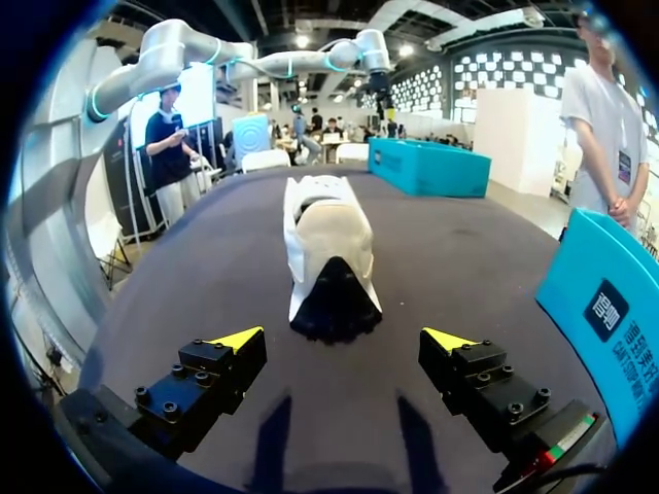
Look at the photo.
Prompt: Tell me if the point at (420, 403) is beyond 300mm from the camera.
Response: No.

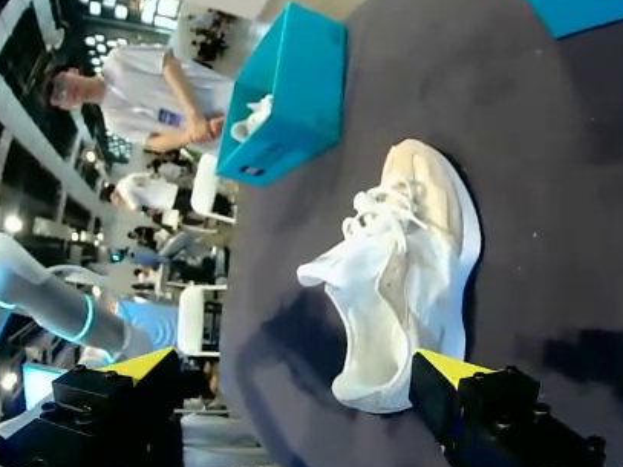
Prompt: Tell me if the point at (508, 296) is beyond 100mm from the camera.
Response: Yes.

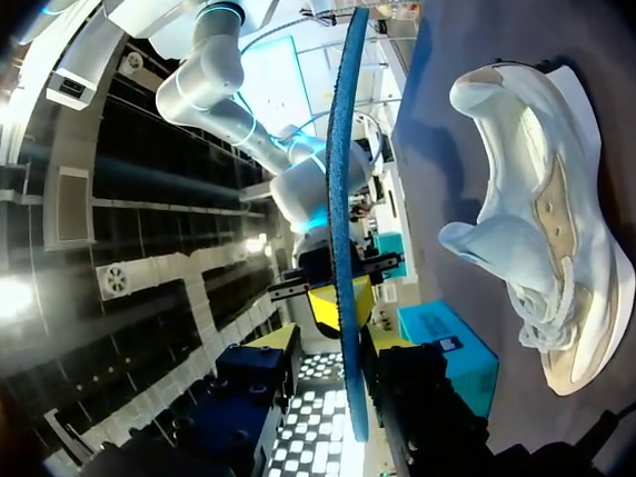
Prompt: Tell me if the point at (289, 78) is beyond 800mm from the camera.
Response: Yes.

